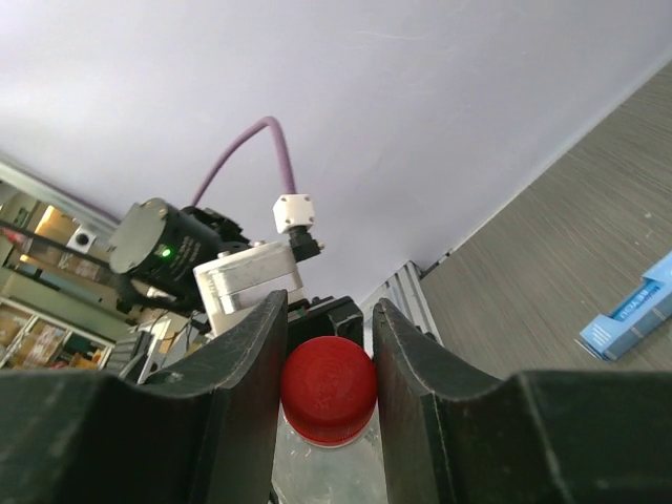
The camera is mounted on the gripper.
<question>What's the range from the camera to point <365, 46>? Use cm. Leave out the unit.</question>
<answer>67.0</answer>
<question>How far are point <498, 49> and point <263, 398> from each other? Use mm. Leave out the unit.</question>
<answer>753</answer>
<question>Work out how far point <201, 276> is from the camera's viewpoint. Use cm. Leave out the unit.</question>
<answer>21.6</answer>
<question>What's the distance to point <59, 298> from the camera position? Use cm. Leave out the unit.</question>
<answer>500.4</answer>
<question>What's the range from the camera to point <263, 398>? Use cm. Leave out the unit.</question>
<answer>9.9</answer>
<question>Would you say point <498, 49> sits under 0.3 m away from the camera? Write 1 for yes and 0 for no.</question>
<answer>0</answer>
